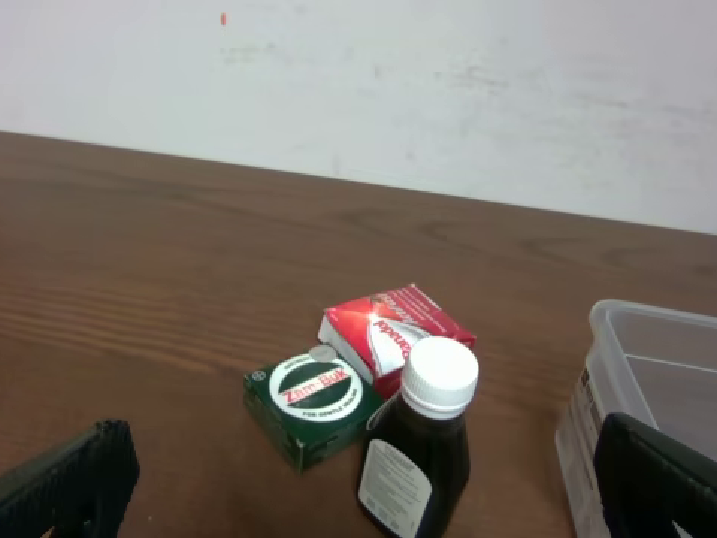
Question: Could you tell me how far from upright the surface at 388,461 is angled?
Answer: 1 degree

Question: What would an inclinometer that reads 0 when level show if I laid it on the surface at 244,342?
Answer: 0 degrees

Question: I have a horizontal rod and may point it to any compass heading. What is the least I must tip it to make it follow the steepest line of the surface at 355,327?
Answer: 10 degrees

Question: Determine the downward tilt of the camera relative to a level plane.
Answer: 33 degrees

